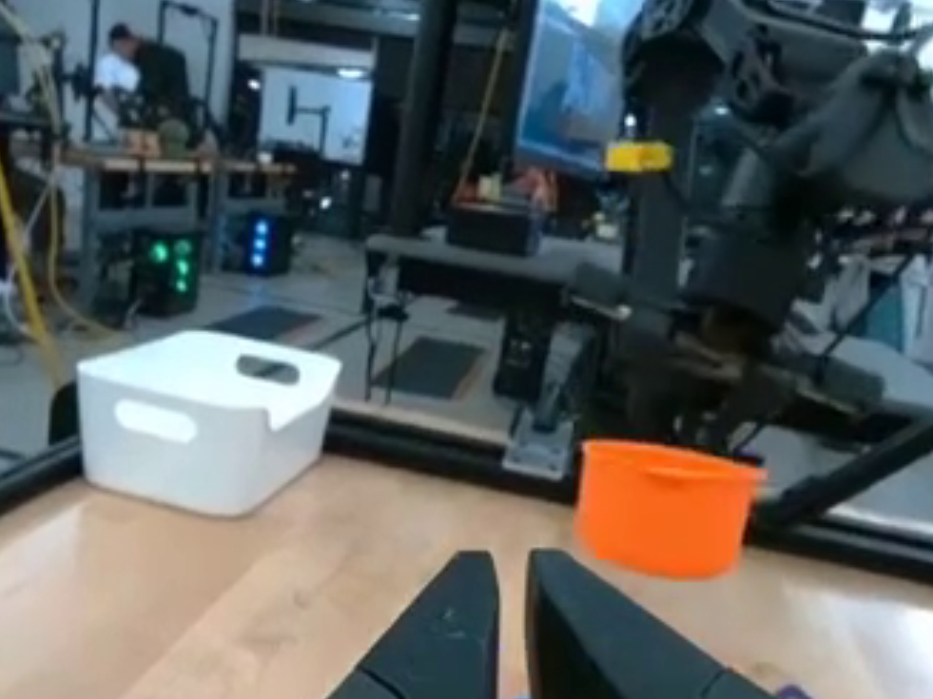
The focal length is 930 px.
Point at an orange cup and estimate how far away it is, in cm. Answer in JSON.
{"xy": [663, 495], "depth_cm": 45.7}
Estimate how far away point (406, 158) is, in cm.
120.7
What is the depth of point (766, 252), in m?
0.474
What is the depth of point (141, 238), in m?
4.915
